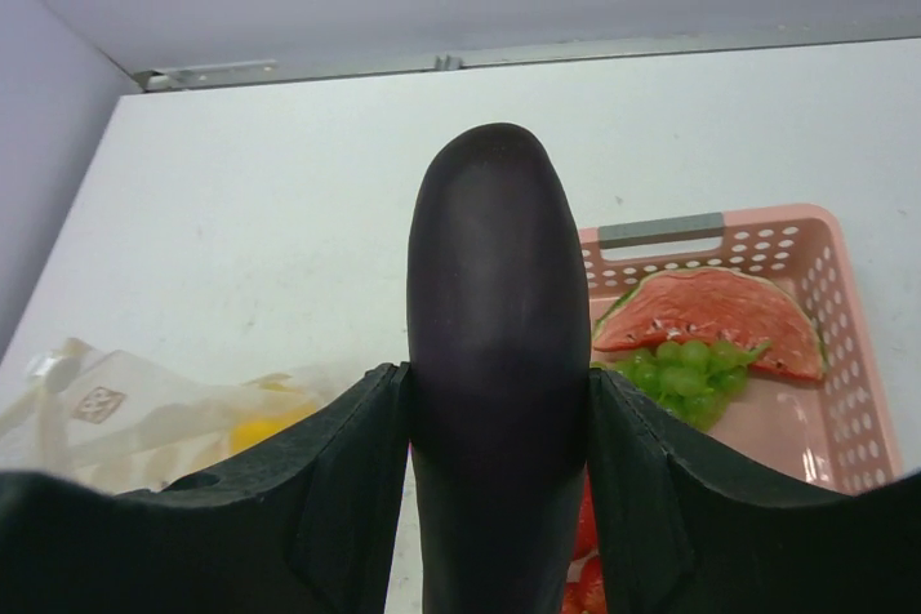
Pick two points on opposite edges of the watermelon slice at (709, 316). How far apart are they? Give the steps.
Real size ≈ 12.9 cm
Edges: (615, 303), (815, 331)
Size in pixels = √((815 - 615)² + (331 - 303)²) = 202 px
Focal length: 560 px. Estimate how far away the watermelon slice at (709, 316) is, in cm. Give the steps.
Distance from the camera = focal length · real size / size in pixels = 560 · 12.9 / 202 = 35.8 cm
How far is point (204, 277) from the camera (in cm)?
55.7
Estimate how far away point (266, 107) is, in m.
0.632
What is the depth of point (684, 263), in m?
0.394
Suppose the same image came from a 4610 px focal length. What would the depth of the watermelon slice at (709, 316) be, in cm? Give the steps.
Distance from the camera = focal length · real size / size in pixels = 4610 · 12.9 / 202 = 294.4 cm
